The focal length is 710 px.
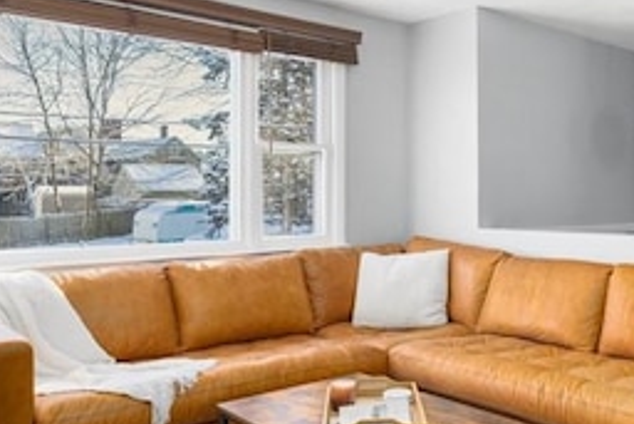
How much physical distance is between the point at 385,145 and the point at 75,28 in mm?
1857

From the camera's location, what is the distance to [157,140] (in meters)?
3.85

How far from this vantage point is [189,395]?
2.70 meters

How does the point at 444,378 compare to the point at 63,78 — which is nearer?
the point at 444,378

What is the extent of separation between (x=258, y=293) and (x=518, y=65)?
218 centimetres

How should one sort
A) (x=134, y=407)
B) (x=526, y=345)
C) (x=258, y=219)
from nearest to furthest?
(x=134, y=407)
(x=526, y=345)
(x=258, y=219)

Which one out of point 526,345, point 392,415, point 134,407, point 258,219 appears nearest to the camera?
point 392,415

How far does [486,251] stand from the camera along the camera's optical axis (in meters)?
3.80

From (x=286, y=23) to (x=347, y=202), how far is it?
1094mm

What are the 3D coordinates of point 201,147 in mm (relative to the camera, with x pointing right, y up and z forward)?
(-570, 341, 3994)

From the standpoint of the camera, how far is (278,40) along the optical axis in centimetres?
408

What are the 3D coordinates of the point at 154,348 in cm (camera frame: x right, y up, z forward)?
(-66, -59, 328)

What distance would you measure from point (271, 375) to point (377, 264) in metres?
1.16

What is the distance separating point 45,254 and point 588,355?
246cm

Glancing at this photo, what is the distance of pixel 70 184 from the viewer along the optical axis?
362cm

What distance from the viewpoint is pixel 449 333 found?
3.56 meters

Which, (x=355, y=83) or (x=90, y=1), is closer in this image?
(x=90, y=1)

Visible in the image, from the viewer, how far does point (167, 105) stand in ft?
12.7

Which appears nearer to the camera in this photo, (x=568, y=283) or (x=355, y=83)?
(x=568, y=283)

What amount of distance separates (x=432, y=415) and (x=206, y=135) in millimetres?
2239

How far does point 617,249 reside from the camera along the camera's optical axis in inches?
133

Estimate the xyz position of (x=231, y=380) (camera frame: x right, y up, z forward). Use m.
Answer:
(-0.30, -0.64, 2.81)

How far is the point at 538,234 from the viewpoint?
12.4ft
